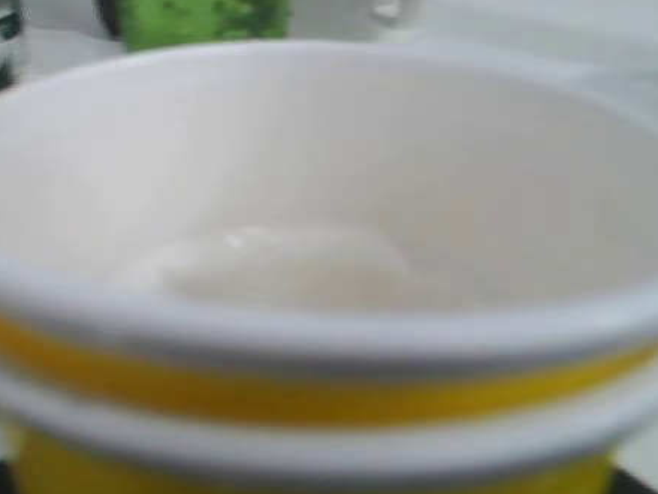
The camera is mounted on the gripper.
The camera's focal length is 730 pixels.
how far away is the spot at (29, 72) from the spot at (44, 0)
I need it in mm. 106 mm
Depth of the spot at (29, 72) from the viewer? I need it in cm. 35.0 cm
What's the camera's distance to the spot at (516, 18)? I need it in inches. 17.2 in
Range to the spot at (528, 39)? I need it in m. 0.412 m
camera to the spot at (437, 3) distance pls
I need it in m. 0.455 m
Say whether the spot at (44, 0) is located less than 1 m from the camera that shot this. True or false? true
